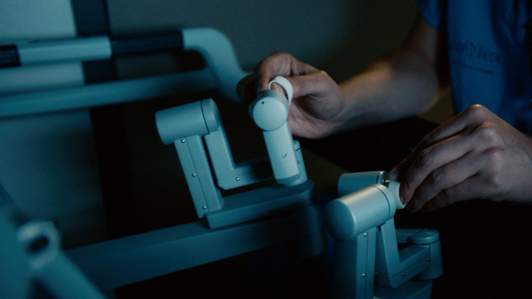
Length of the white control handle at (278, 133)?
Around 110 millimetres.
